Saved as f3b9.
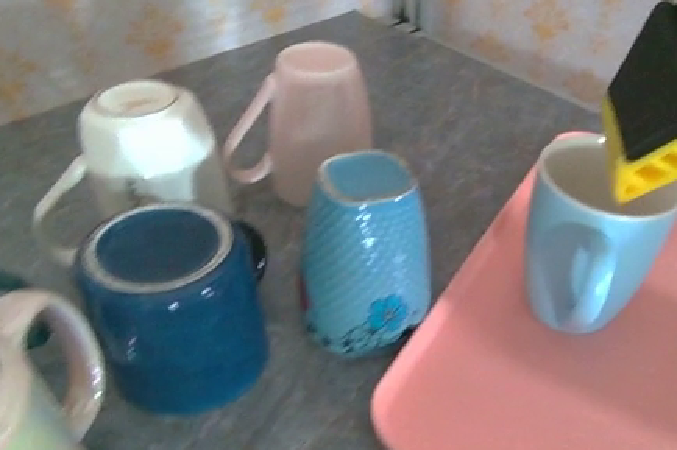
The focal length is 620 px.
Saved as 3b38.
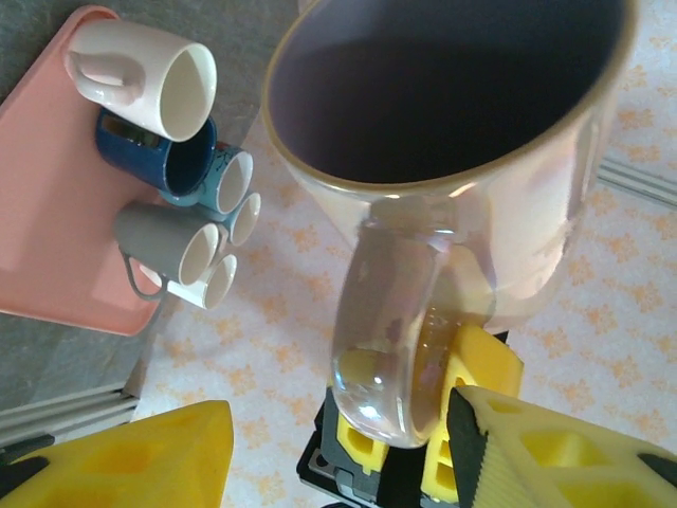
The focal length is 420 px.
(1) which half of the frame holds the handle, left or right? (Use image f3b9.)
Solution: left
